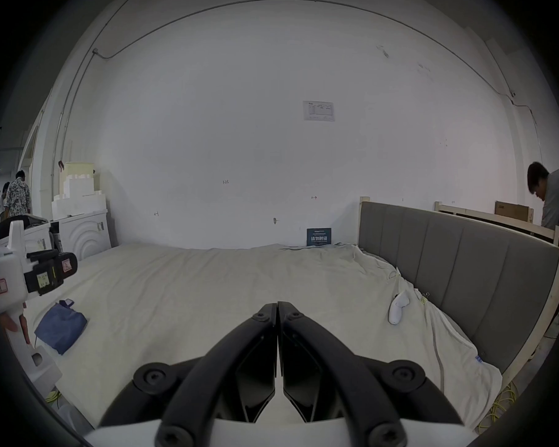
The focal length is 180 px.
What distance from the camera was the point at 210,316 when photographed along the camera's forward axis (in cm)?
46.6

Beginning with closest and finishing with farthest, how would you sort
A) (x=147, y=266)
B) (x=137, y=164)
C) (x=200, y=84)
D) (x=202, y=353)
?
1. (x=202, y=353)
2. (x=147, y=266)
3. (x=200, y=84)
4. (x=137, y=164)

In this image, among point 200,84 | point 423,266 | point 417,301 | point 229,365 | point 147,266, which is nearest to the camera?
point 229,365

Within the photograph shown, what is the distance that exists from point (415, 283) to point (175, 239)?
153.1 centimetres

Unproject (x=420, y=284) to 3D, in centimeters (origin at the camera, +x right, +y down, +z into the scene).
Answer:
(49.4, 20.9, 45.9)

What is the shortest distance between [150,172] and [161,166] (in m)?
0.129

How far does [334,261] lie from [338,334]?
49.3cm

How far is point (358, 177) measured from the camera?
3.771 ft

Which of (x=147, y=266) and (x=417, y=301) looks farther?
(x=147, y=266)

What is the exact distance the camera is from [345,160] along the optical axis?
3.716 ft

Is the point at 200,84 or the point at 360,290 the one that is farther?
the point at 200,84

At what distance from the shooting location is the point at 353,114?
41.82 inches

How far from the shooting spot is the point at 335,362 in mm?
48

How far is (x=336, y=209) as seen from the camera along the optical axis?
1192mm

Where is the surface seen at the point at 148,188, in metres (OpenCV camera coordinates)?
(-1.091, -0.301, 1.183)

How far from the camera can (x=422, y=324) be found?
1.074ft

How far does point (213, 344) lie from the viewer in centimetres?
35.8

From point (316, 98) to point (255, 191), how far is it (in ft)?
2.691

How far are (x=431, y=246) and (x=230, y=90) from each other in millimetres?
1512

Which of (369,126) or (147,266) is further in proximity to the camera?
(369,126)

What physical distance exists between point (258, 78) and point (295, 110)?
0.407 m

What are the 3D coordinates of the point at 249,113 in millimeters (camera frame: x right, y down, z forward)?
(-215, -780, 1085)

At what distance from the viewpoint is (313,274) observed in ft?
2.400
